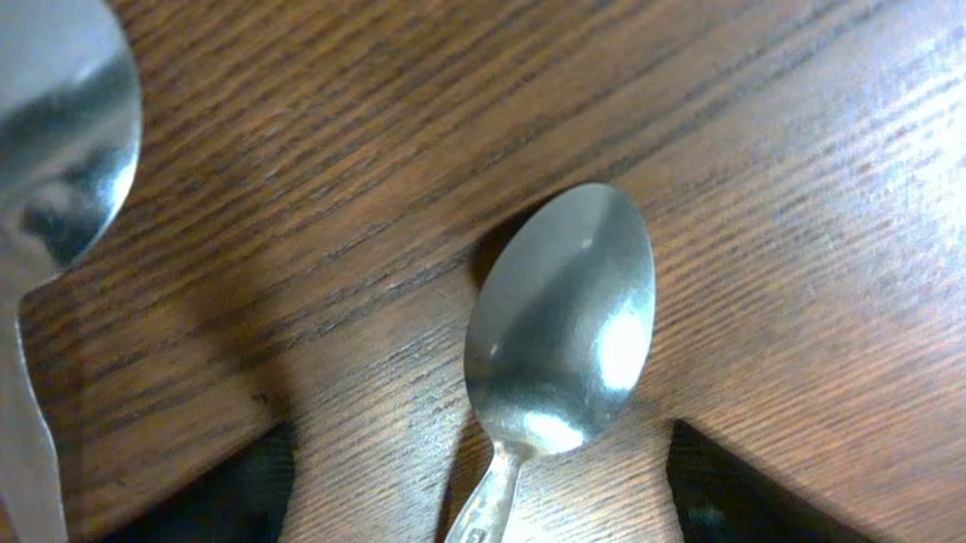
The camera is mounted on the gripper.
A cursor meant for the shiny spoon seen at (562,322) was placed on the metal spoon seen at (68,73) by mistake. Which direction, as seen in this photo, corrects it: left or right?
right
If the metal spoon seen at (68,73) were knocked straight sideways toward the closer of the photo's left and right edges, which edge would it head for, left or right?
left
